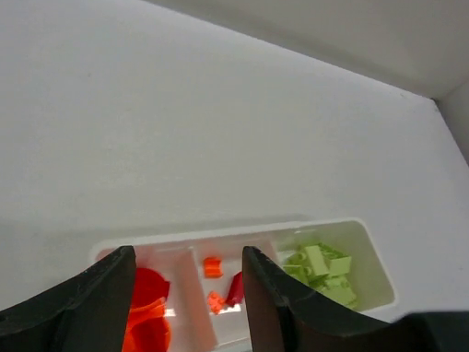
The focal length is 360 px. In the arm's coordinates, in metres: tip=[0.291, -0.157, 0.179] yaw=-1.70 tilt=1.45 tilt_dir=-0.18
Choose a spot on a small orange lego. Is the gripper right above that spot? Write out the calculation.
Small orange lego: at (212, 271)
Spot straight below the gripper: (112, 341)
Gap right in the picture ≈ 0.084 m
Gap up in the picture ≈ 0.070 m
Picture right, in the arm's axes = (cos(yaw), sin(yaw)) = (cos(-1.70), sin(-1.70)) = (-0.129, -0.992)
Picture up, in the arm's axes = (-sin(yaw), cos(yaw)) = (0.992, -0.129)
Move = gap right · picture right + gap up · picture up = 0.084 · (-0.129, -0.992) + 0.070 · (0.992, -0.129) = (0.059, -0.092) m
New position = tip + move = (0.291, -0.157) + (0.059, -0.092) = (0.350, -0.249) m
Length of the move = √(0.059² + (-0.092)²) = 0.109 m
Lined up (within 0.02 m)? 0.109 ≥ 0.02, so no
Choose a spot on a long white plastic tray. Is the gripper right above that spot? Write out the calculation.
Long white plastic tray: at (206, 337)
Spot straight below the gripper: (112, 341)
Gap right in the picture ≈ 0.070 m
Gap up in the picture ≈ 0.003 m
Picture right, in the arm's axes = (cos(yaw), sin(yaw)) = (cos(-1.70), sin(-1.70)) = (-0.129, -0.992)
Picture up, in the arm's axes = (-sin(yaw), cos(yaw)) = (0.992, -0.129)
Move = gap right · picture right + gap up · picture up = 0.070 · (-0.129, -0.992) + 0.003 · (0.992, -0.129) = (-0.006, -0.070) m
New position = tip + move = (0.291, -0.157) + (-0.006, -0.070) = (0.285, -0.227) m
Length of the move = √((-0.006)² + (-0.070)²) = 0.070 m
Lined up (within 0.02 m)? 0.070 ≥ 0.02, so no
